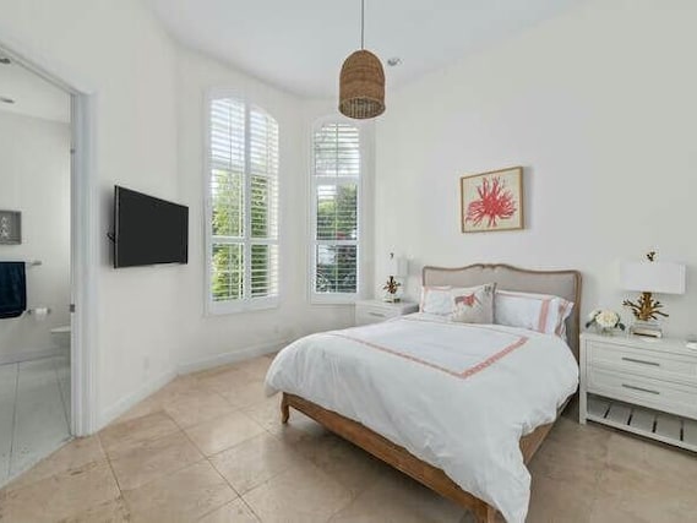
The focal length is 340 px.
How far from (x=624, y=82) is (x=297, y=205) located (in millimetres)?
3497

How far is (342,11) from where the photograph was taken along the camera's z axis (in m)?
2.95

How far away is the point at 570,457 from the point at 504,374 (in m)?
0.91

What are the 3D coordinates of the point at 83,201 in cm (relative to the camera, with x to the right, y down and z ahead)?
(-185, -42, 234)

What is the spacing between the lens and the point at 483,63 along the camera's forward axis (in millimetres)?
3537

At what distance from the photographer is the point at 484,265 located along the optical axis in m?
3.51

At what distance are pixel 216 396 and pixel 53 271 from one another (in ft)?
10.2

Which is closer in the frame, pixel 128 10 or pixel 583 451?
pixel 583 451

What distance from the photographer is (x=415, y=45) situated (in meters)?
3.43

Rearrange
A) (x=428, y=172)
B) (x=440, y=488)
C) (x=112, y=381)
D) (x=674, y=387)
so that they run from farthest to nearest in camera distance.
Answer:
(x=428, y=172) → (x=112, y=381) → (x=674, y=387) → (x=440, y=488)

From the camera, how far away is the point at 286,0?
283 centimetres

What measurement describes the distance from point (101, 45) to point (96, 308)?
1899 mm

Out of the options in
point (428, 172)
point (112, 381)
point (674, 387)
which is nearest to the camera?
point (674, 387)

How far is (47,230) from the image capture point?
4.25 m

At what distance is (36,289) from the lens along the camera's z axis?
4194 millimetres

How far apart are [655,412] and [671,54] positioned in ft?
8.79

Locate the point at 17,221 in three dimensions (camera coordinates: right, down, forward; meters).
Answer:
(-3.95, -0.48, 3.99)

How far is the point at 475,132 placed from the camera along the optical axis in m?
3.59

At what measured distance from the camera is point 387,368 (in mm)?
1880

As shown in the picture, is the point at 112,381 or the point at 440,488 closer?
the point at 440,488

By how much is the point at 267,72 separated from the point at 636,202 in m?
3.89

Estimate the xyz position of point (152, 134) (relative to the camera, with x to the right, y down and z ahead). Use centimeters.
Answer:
(-179, -116, 305)

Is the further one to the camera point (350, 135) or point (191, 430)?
point (350, 135)
